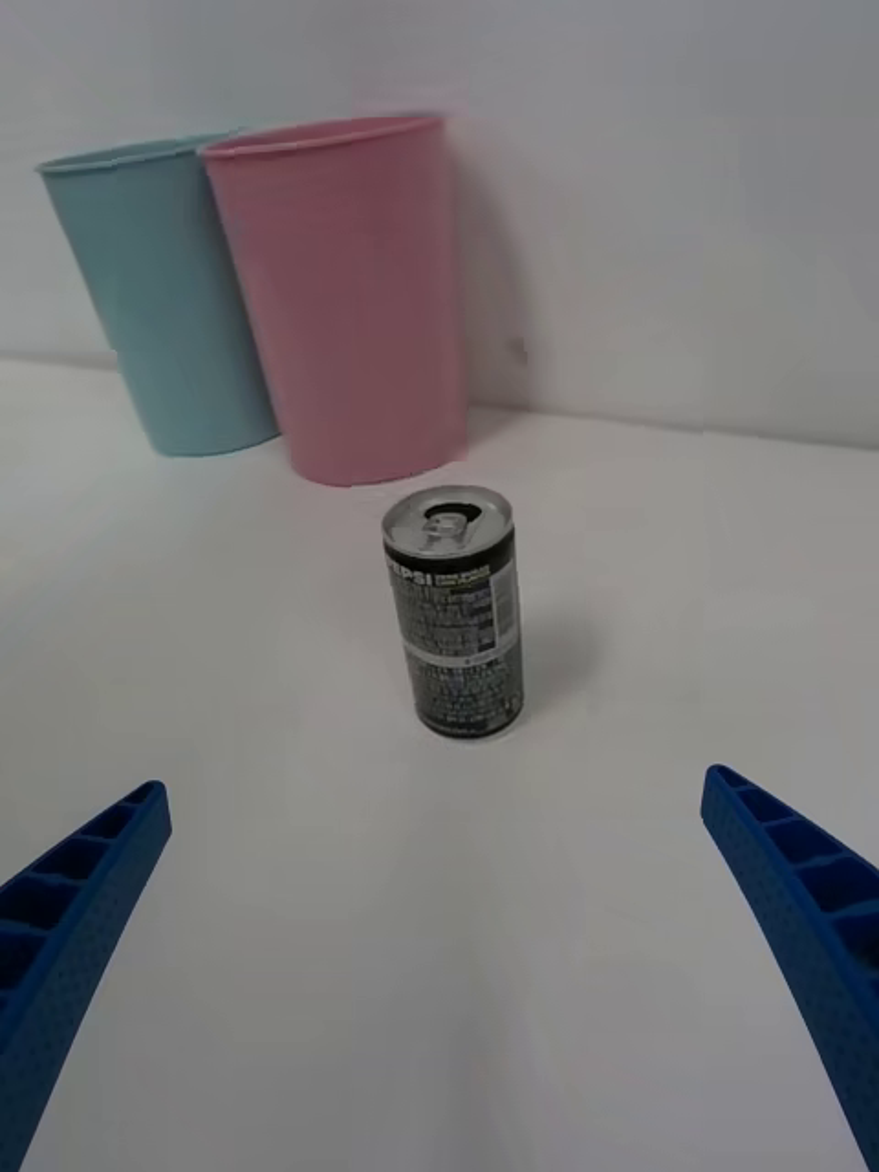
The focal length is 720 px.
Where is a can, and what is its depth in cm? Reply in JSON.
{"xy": [456, 608], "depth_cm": 27.9}
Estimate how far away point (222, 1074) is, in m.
0.224
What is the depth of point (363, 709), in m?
0.346
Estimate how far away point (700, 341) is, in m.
0.511
